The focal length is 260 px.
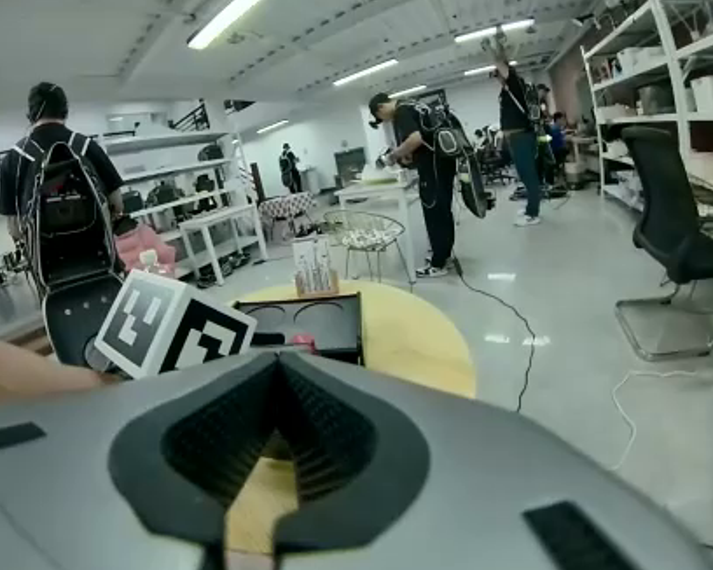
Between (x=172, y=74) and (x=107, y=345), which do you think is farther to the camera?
(x=172, y=74)

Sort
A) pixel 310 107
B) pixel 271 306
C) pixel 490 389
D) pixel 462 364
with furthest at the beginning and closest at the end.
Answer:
pixel 310 107
pixel 490 389
pixel 271 306
pixel 462 364

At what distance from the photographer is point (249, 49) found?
2460 millimetres

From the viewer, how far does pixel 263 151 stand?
4177mm

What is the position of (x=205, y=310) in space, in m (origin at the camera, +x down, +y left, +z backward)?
(0.019, 0.092, -0.149)

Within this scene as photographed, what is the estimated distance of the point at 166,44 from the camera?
163.4cm

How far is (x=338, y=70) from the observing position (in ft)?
12.672

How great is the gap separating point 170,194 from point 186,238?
0.619m

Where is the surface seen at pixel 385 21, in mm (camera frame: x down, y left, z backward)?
(-3518, -649, -2639)

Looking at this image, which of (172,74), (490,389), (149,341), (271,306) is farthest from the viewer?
(172,74)

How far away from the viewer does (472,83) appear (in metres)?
4.284

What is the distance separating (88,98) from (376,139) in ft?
15.129

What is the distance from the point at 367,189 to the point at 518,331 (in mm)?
1385

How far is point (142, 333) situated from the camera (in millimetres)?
128

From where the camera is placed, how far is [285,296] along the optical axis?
65.3 centimetres

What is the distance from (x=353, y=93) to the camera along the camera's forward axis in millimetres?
4063

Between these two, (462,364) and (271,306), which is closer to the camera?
(462,364)

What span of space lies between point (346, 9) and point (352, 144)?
232.1cm

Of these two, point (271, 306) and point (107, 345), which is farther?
point (271, 306)

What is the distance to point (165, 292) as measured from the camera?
0.446ft

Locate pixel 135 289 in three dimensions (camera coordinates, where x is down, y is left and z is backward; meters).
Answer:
(0.010, 0.146, -0.141)

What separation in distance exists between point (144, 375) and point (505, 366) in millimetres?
1559

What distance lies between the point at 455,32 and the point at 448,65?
0.736m
